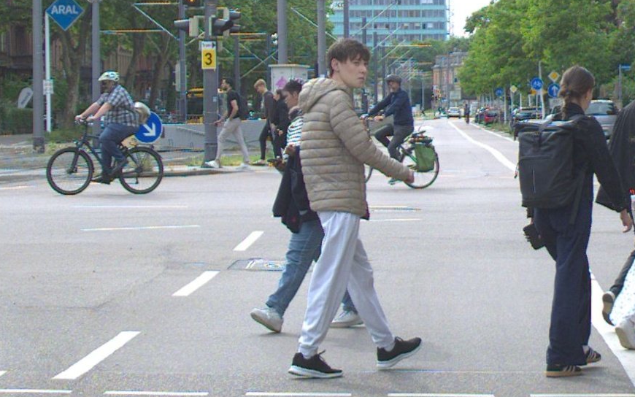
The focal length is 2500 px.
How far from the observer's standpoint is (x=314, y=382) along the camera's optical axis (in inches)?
525

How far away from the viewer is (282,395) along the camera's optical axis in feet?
41.4

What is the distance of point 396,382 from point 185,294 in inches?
243

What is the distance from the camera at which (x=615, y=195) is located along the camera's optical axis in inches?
524

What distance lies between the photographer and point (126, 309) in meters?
17.7

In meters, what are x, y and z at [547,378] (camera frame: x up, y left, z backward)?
(-0.97, -1.24, -13.48)

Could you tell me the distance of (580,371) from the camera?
13.3m

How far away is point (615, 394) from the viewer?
12682 mm

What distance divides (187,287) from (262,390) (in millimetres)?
7167

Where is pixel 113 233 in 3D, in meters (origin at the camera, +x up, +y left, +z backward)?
(-0.38, 2.21, -27.33)

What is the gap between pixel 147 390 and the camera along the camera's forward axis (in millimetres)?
12869

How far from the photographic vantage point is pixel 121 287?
1996 cm

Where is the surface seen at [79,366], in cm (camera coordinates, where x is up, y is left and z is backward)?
(-92, 131, -1398)

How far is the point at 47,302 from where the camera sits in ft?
60.3
